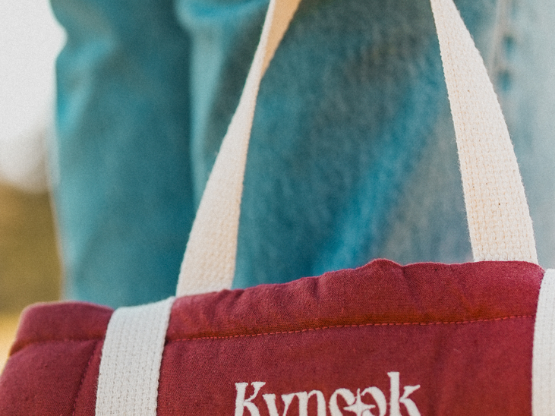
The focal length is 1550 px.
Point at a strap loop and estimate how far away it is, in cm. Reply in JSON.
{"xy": [470, 130], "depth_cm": 72.2}
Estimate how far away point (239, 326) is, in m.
0.72
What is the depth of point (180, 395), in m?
0.71
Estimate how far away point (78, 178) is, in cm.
93.2
